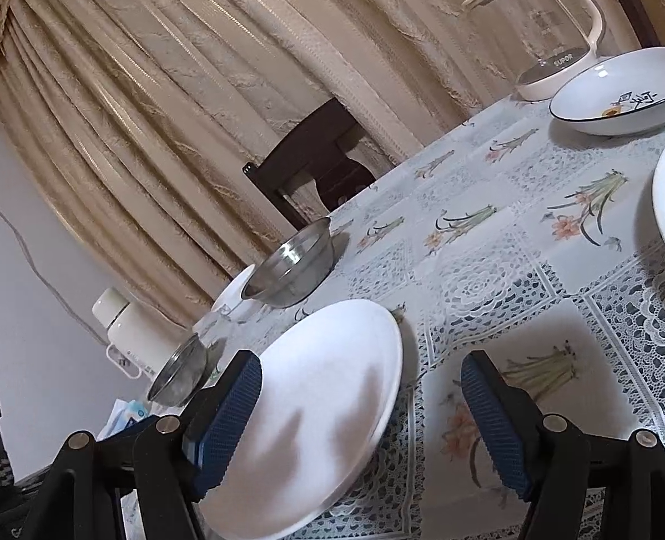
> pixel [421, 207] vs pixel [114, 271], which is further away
Pixel [114, 271] is farther.
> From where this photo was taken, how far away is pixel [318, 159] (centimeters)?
That's 88.2 centimeters.
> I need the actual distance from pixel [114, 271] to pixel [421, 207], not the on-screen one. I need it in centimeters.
I get 131.1 centimeters.
